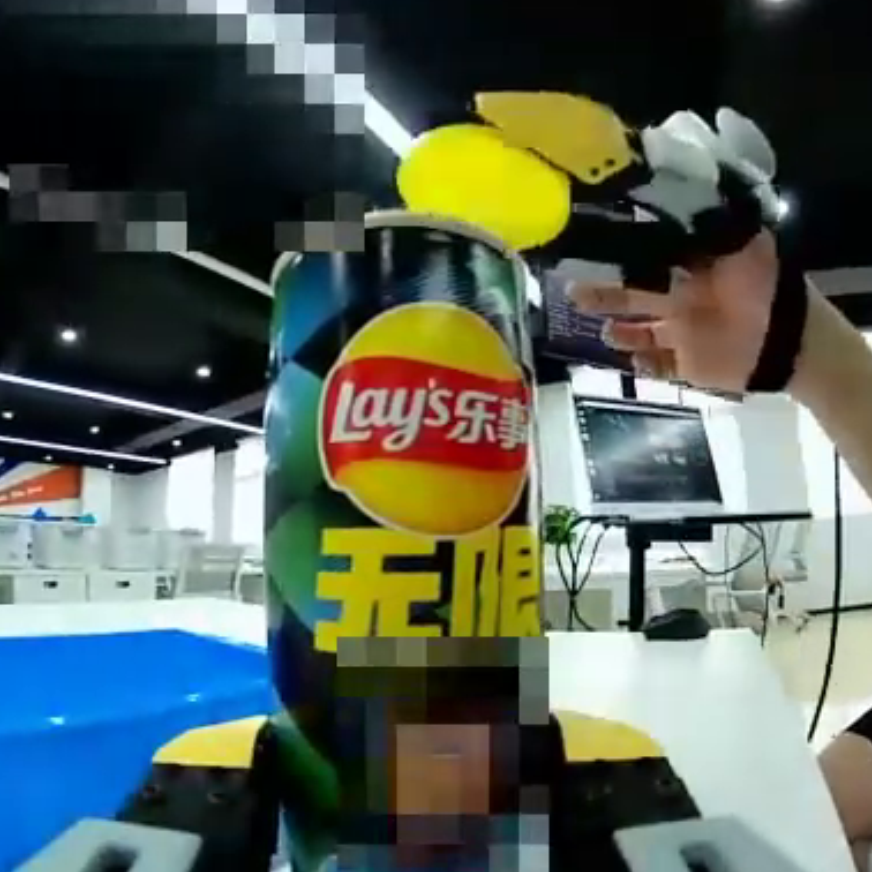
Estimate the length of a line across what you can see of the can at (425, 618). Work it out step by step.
True size ≈ 5.4 cm
Endpoints: (268, 618), (538, 618)
Size in the image = 538 - 268 = 270 px
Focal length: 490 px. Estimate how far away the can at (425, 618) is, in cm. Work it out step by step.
Distance from the camera = focal length · true size / size in the image = 490 · 5.4 / 270 = 9.8 cm
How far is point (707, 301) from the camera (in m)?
0.206
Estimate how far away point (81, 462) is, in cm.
556.5
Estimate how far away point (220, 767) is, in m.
0.079
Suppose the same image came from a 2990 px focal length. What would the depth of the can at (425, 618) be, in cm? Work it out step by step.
Distance from the camera = focal length · true size / size in the image = 2990 · 5.4 / 270 = 59.8 cm
